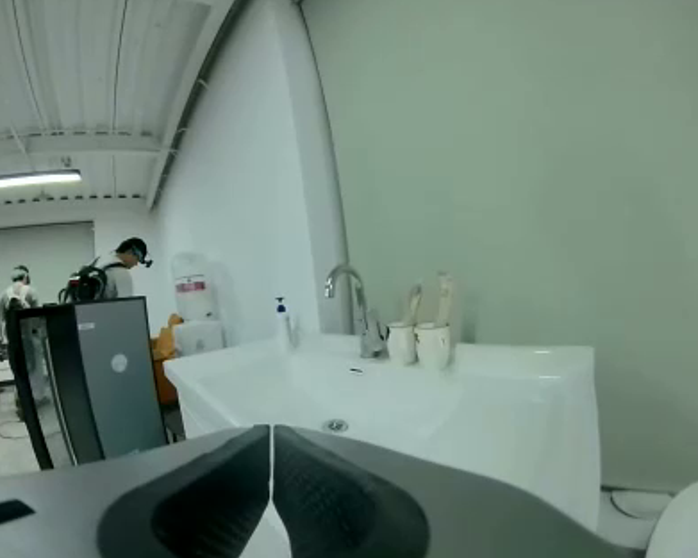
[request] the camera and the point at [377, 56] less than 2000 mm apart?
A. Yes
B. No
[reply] A.
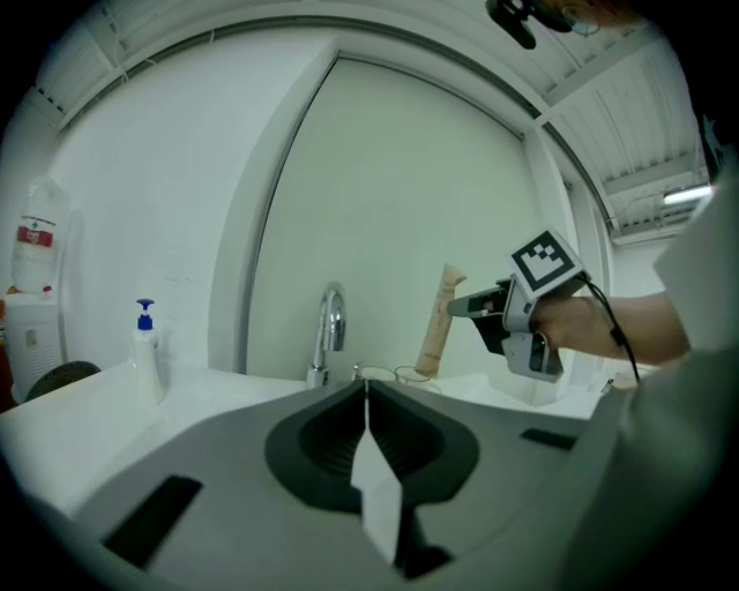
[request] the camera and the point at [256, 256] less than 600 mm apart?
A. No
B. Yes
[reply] B.
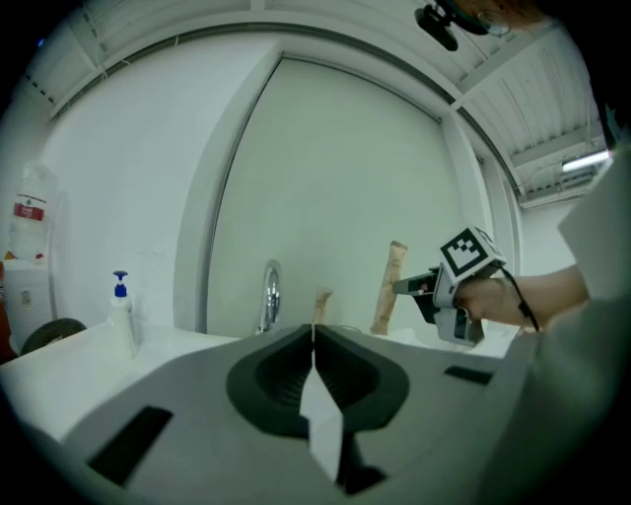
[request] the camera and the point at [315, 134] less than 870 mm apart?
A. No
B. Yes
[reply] B.
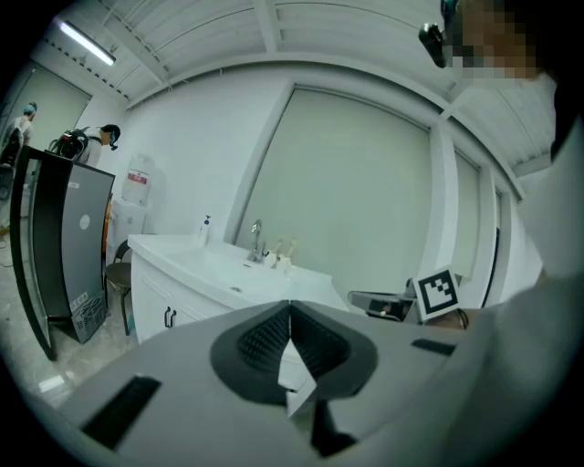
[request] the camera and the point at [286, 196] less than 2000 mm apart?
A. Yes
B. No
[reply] A.
